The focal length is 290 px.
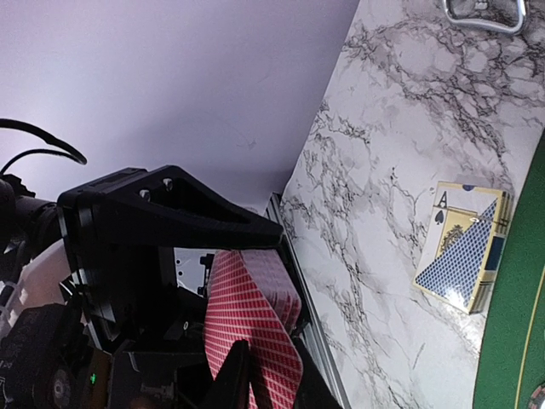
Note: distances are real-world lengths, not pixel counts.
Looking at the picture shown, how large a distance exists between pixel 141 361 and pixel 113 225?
0.081 m

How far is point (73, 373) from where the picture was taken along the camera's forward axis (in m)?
0.084

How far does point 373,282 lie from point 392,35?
1.024 ft

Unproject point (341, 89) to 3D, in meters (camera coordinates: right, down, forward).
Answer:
(0.122, -0.179, 0.434)

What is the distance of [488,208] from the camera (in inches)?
6.49

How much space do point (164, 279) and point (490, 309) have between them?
23.0 centimetres

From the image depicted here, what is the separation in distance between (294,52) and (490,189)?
0.422 meters

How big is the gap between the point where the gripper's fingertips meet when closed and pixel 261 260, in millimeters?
36

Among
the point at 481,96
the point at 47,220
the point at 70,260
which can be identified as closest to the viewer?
the point at 70,260

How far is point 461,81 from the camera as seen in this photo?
21.6 centimetres

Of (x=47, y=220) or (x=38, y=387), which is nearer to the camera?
(x=38, y=387)

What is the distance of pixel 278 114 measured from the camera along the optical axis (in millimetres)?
550

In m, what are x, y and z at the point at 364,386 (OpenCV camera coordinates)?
(0.108, 0.199, 0.264)

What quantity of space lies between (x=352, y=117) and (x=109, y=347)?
1.279 feet

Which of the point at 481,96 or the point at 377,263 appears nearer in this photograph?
the point at 481,96

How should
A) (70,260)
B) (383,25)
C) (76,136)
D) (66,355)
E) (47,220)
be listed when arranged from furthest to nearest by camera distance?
(76,136) > (383,25) > (47,220) > (70,260) > (66,355)

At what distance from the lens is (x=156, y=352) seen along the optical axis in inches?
5.28

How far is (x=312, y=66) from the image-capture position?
1.640 ft

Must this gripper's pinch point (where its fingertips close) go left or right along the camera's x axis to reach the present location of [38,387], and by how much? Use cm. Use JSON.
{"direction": "left", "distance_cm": 7.3}

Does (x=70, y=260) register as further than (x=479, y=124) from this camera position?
No

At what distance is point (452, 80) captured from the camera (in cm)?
22.6

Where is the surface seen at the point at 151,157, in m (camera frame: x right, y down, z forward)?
(-0.228, -0.090, 0.552)

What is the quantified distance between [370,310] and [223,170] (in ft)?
1.357

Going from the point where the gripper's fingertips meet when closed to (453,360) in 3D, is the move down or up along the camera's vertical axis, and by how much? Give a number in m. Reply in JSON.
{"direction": "down", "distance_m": 0.075}

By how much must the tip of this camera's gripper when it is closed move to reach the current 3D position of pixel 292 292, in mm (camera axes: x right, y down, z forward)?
(8, -22, 1)

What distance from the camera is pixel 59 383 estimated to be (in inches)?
2.87

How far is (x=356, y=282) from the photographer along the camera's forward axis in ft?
1.068
